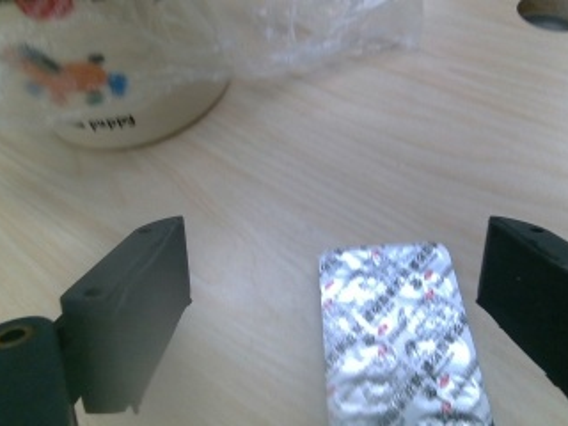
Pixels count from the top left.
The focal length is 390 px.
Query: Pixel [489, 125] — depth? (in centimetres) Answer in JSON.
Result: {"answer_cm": 21.1}
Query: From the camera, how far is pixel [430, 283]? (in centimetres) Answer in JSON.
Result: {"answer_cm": 15.7}
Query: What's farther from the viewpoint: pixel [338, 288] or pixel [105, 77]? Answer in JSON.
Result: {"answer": "pixel [105, 77]"}
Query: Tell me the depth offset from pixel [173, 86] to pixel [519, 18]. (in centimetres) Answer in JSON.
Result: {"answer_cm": 5.5}
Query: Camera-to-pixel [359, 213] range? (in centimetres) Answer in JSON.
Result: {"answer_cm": 19.0}
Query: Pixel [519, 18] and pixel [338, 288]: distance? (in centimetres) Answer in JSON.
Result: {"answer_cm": 23.8}
